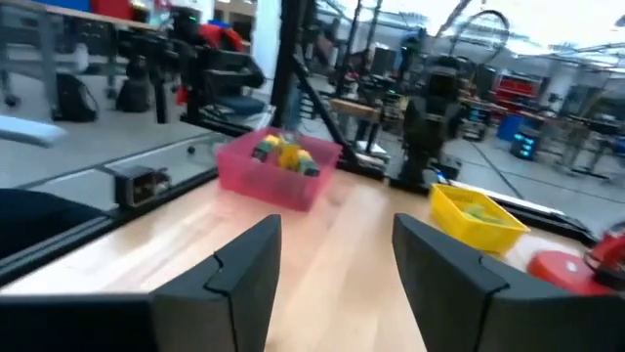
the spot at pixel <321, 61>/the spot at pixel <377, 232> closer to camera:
The spot at pixel <377, 232>
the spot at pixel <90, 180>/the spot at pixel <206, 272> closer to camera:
The spot at pixel <206, 272>
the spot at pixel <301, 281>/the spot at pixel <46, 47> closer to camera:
The spot at pixel <301, 281>
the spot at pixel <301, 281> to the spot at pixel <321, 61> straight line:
222.0 centimeters
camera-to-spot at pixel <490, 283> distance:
6.1 centimeters
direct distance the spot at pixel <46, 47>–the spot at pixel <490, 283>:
370.7 centimeters
